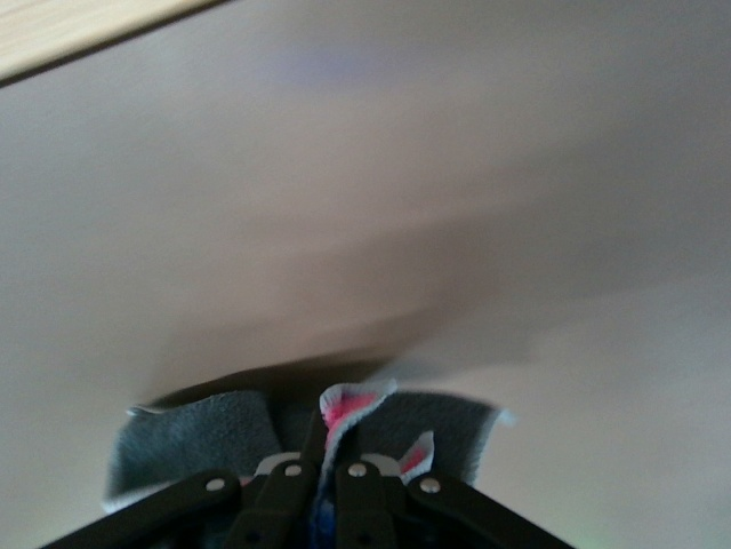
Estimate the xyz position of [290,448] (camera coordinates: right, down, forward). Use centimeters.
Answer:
(-3.8, 8.4, 21.3)

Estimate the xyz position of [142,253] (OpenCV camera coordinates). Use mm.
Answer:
(-101, -10, 197)

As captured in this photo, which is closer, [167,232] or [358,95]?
[358,95]

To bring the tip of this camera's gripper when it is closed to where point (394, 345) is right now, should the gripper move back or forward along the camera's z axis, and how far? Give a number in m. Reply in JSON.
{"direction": "forward", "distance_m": 0.064}

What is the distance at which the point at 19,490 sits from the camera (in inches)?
11.43

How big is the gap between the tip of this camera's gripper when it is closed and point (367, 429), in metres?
0.014

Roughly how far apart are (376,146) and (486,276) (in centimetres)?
7.9

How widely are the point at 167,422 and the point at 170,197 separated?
11.0 cm

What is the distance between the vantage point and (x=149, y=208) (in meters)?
0.185

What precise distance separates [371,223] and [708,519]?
345 millimetres

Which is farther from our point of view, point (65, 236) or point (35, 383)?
point (35, 383)

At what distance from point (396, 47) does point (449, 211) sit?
67mm

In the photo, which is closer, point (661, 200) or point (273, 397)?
point (661, 200)

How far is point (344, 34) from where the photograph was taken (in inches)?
5.95

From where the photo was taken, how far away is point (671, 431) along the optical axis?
0.268 m

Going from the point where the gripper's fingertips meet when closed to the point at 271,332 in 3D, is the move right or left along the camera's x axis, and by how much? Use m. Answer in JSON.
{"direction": "left", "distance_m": 0.038}

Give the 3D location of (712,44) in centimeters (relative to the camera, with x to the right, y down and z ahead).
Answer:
(12.0, -8.1, 15.3)

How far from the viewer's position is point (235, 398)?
0.706 feet

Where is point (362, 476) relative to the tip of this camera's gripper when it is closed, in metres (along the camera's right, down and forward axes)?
(0.009, -0.008, -0.049)

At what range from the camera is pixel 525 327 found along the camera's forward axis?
0.222 metres

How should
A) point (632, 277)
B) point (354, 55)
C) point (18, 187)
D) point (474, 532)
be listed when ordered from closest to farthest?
point (474, 532) → point (354, 55) → point (18, 187) → point (632, 277)

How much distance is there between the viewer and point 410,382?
24.3 centimetres

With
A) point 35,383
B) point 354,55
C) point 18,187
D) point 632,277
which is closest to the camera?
point 354,55

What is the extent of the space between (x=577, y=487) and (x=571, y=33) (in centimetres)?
28.1

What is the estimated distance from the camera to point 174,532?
9.5 cm

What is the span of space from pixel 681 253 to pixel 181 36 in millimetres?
224

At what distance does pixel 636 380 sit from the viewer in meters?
0.244
